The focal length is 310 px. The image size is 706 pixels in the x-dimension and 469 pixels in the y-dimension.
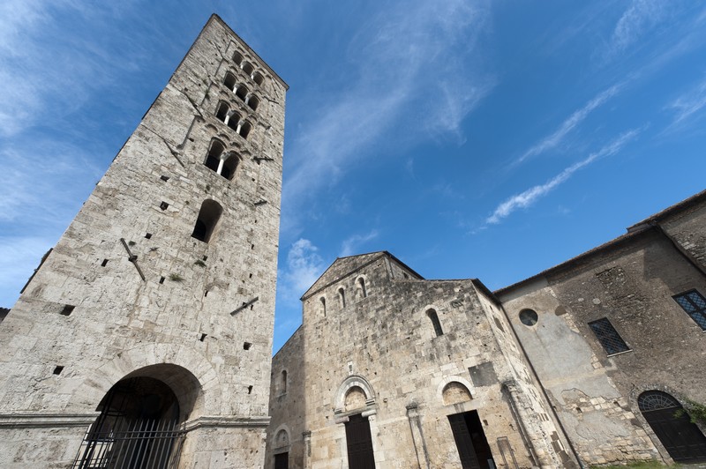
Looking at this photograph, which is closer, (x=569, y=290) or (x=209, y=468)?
(x=209, y=468)

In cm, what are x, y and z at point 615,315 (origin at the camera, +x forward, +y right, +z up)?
(1188, 1019, -313)

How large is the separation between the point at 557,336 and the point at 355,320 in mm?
8855

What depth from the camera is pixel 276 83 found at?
18016 millimetres

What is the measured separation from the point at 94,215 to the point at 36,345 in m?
2.78

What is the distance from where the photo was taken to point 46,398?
4.81 meters

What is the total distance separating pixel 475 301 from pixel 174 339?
33.4 feet

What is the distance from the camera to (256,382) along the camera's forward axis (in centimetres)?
748

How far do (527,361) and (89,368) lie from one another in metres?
14.6

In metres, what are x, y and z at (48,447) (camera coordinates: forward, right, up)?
(4.57, -4.55, -3.18)

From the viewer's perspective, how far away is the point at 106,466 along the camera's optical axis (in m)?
6.69

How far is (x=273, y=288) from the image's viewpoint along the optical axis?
9.31 m

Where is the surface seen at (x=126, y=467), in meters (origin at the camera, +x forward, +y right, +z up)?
(7.75, -5.73, -5.91)

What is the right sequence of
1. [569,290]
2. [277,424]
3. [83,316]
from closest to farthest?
[83,316], [569,290], [277,424]

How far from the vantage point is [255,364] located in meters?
7.71

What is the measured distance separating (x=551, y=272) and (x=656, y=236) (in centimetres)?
383

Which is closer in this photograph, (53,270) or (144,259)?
(53,270)

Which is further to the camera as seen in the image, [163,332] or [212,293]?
[212,293]

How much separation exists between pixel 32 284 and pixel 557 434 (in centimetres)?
1508

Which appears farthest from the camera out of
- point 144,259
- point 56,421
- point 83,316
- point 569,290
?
point 569,290

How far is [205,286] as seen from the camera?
7727 mm

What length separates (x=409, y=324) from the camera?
13391 millimetres

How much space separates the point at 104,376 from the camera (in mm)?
5441
